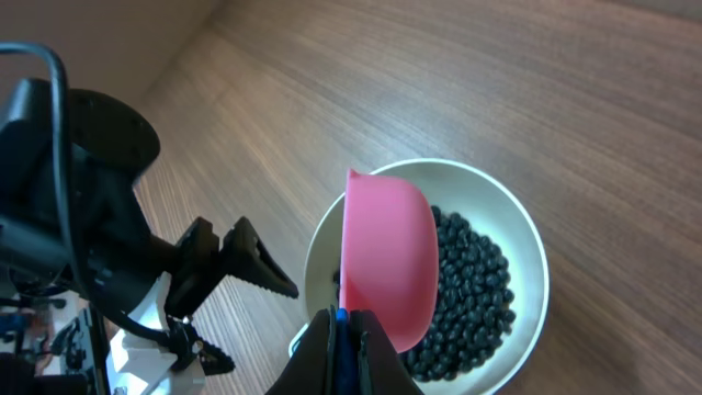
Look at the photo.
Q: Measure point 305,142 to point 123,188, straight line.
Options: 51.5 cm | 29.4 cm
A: 29.4 cm
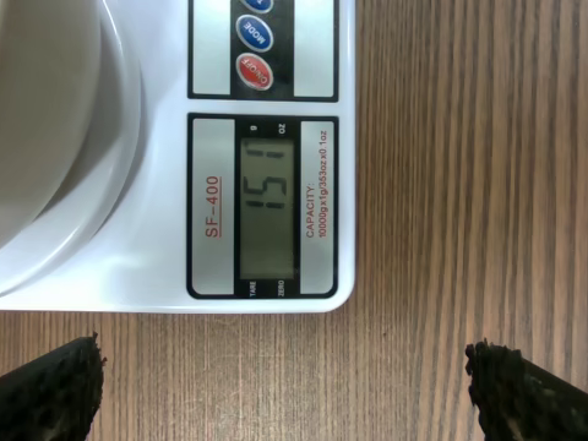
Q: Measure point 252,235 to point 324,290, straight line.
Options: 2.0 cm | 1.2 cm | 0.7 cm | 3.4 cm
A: 3.4 cm
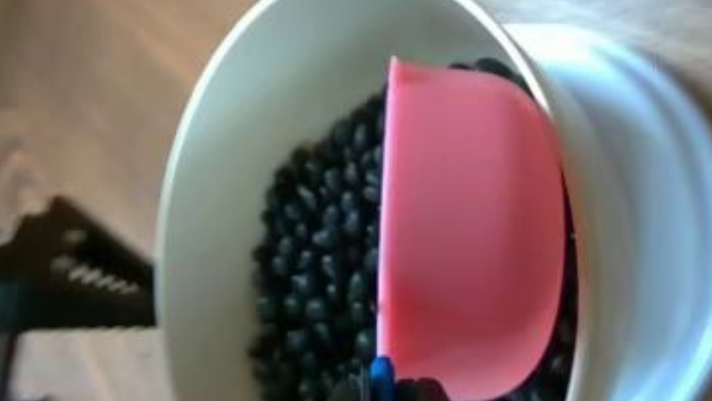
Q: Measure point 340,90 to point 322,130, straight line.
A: 1.7 cm
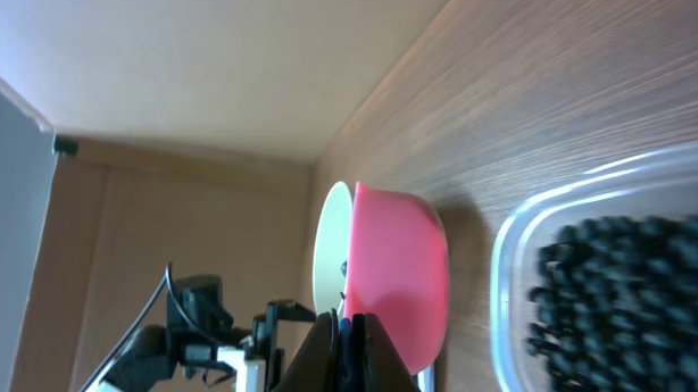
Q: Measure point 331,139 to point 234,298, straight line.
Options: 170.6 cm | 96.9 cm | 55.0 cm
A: 55.0 cm
